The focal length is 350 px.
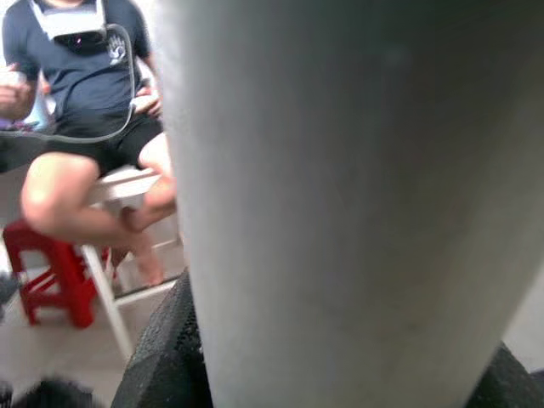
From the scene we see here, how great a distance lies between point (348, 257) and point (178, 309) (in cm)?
3.8

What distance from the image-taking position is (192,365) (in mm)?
63

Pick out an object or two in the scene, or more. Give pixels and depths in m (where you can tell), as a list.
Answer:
- person (84, 102): 1.002 m
- red stool (48, 273)

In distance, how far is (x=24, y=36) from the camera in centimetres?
95.5

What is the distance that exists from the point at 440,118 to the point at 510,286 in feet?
0.095

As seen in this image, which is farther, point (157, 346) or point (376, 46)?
point (157, 346)

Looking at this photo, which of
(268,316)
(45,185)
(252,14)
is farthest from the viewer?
(45,185)

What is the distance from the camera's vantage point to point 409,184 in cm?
4.2

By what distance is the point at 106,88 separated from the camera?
101.4 cm

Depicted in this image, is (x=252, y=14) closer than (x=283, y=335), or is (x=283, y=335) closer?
(x=252, y=14)

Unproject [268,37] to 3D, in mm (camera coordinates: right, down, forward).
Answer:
(0, -17, 36)

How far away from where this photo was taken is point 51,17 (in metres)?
0.939

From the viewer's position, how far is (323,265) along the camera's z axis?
5.0 cm

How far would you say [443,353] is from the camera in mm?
56

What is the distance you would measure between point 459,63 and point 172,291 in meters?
0.066

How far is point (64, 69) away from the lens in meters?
0.988

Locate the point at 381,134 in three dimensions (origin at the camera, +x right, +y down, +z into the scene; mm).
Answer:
(13, -8, 41)

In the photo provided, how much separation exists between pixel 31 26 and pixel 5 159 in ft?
1.234
